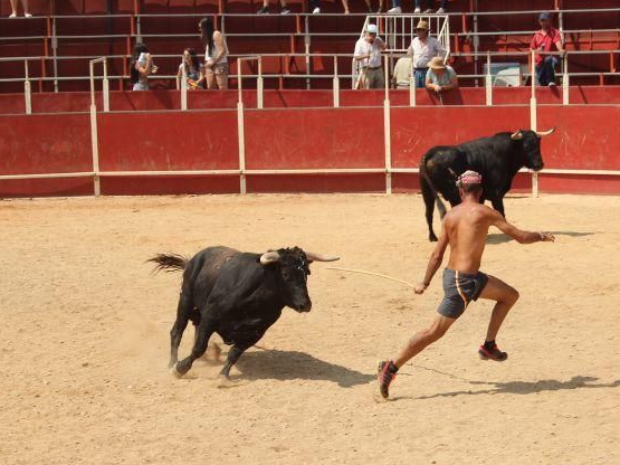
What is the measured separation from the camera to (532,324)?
11242mm

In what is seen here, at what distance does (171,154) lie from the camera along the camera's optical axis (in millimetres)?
21062

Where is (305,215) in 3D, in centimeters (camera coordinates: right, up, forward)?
(-6, 23, 1819)

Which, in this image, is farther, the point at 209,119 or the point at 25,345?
the point at 209,119

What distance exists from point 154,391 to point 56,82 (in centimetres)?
1658

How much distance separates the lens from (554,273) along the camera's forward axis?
13.5 metres

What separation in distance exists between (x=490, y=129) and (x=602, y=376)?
10955mm

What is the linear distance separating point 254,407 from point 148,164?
492 inches

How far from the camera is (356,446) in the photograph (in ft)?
26.4

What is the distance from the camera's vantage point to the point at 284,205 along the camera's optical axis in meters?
19.5

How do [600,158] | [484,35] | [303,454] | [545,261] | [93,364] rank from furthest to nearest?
[484,35] → [600,158] → [545,261] → [93,364] → [303,454]

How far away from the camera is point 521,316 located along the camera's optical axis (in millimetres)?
11547

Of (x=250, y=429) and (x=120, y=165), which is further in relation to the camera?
(x=120, y=165)

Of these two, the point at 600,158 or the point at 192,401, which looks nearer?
the point at 192,401

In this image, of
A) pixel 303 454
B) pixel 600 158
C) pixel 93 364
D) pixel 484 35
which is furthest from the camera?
pixel 484 35

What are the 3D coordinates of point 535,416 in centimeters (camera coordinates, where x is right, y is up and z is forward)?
(143, -116, 853)

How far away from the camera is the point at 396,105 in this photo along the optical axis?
21.3 m

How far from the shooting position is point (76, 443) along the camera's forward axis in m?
8.31

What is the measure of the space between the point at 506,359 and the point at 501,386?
31 cm

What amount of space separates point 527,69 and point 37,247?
1226 cm

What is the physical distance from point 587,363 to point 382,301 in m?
2.88

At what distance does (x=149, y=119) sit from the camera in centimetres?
2108

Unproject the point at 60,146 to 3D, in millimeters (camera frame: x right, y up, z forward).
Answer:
(-3888, 1334, 21149)
